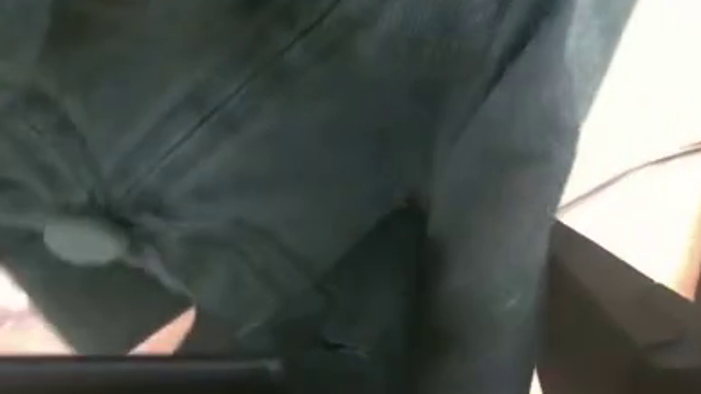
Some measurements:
**Question:** how much up/down does the arm need to go, in the tool frame, to face the dark grey-green hat at pixel <257, 20> straight on
**Answer:** 4 cm up

**Question:** Need to know: does aligning with the dark grey-green hat at pixel <257, 20> require a leftward move of the jaws? (yes/no)
**Answer:** Yes

